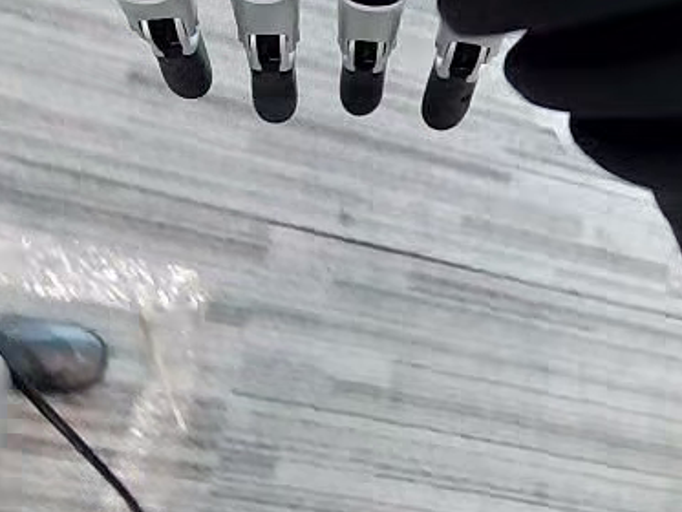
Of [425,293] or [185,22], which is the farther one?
[425,293]

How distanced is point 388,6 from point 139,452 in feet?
1.517

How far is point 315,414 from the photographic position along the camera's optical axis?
52.3 cm

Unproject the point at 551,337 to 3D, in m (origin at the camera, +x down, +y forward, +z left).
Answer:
(0.081, 0.548, -0.211)

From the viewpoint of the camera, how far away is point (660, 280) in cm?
56.2

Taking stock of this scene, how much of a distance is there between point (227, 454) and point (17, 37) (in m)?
0.419

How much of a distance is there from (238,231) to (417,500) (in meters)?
0.297

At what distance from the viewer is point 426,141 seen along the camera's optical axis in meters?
0.550

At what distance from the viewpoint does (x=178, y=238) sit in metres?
0.519

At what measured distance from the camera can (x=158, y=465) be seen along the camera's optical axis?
1.653 ft

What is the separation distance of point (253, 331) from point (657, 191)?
1.572 feet

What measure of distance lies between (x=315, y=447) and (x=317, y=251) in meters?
0.176

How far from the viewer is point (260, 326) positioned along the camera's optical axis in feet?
1.713

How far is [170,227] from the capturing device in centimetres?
52.0

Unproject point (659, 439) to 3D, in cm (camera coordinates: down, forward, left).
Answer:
(18.4, 55.2, -32.0)

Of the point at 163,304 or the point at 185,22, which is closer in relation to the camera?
the point at 185,22

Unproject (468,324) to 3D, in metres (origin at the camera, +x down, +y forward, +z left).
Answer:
(0.066, 0.541, -0.126)

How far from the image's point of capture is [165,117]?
52.5 cm

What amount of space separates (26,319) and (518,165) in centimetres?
47.4

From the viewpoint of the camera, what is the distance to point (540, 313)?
0.548m
